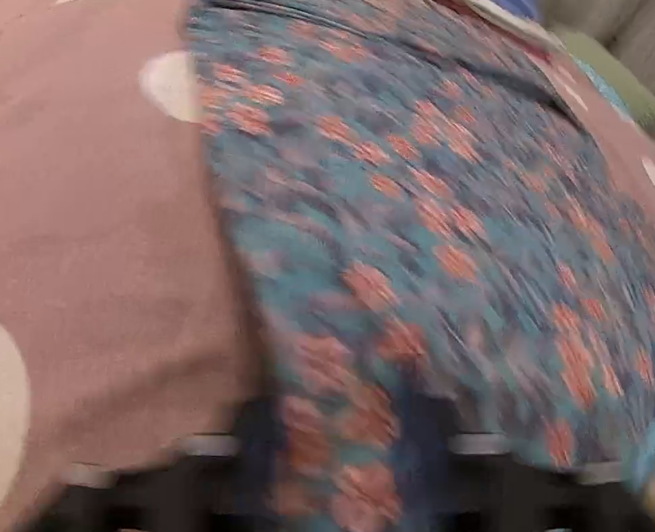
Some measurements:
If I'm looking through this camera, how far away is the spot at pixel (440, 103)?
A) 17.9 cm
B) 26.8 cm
B
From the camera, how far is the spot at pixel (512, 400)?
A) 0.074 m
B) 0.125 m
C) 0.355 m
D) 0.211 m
B
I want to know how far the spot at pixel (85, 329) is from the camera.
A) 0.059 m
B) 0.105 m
B
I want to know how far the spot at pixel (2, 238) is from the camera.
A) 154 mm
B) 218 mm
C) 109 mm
C
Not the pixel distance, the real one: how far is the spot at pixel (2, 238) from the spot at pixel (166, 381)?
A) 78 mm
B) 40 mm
A
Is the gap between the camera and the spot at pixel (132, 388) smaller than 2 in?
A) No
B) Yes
A
